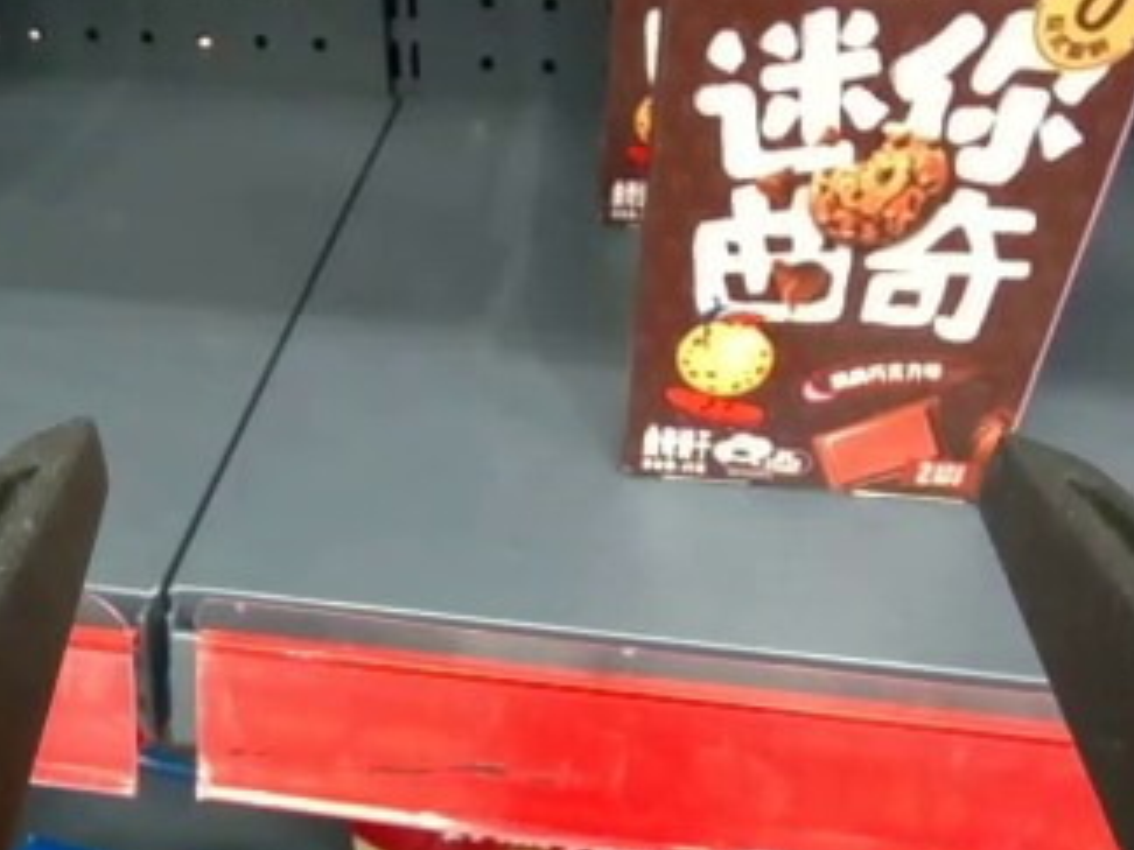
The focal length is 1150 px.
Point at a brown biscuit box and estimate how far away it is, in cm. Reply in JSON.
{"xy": [915, 8], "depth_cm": 20.9}
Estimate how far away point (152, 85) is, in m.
0.478
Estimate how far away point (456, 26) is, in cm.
45.0
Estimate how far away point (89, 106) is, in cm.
46.4
